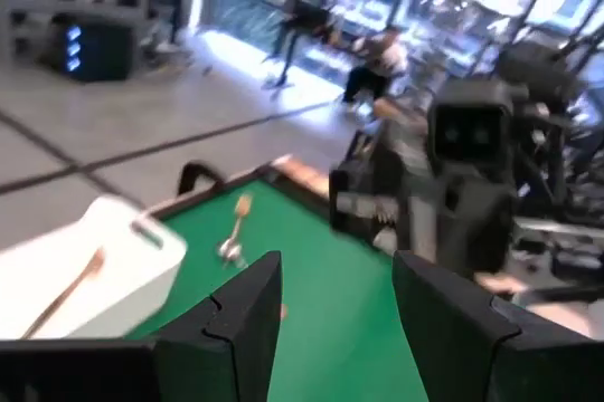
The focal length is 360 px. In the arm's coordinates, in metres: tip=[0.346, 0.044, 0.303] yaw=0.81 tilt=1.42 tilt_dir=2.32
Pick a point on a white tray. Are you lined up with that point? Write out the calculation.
White tray: at (0, 292)
Spot straight below the gripper: below the picture
Gap right in the picture ~ -0.241 m
Gap up in the picture ~ 0.189 m
Picture right, in the arm's axes = (cos(yaw), sin(yaw)) = (cos(0.81), sin(0.81)) = (0.689, 0.724)
Picture up, in the arm's axes = (-sin(yaw), cos(yaw)) = (-0.724, 0.689)
Move = gap right * picture right + gap up * picture up = -0.241 * (0.689, 0.724) + 0.189 * (-0.724, 0.689) = (-0.303, -0.044) m
New position = tip + move = (0.346, 0.044) + (-0.303, -0.044) = (0.043, 0.000) m
Distance to move = sqrt((-0.303)**2 + (-0.044)**2) = 0.306 m
Lined up (within 0.02 m)? 0.306 >= 0.02, so no
